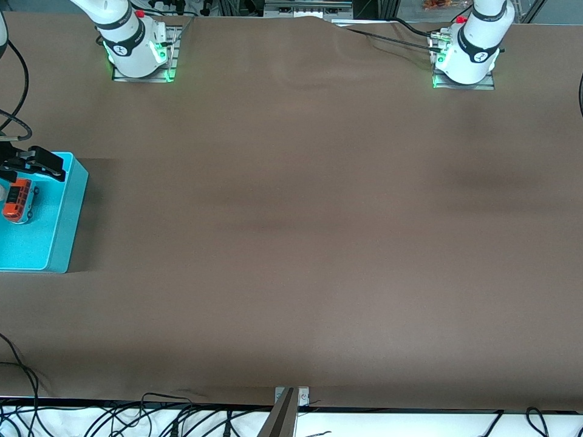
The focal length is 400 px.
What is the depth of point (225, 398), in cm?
95.8
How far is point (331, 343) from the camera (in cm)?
99.8
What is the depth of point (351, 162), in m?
1.16
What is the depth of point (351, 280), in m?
1.05
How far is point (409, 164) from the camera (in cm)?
115.9
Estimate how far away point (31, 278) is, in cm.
105.3
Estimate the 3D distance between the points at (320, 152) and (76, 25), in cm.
93.4
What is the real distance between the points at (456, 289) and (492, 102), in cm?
59.7
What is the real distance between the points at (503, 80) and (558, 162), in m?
0.31
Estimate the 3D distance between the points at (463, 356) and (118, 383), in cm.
85.4
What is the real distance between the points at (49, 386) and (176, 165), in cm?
64.5
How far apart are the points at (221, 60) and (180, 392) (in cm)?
98.4
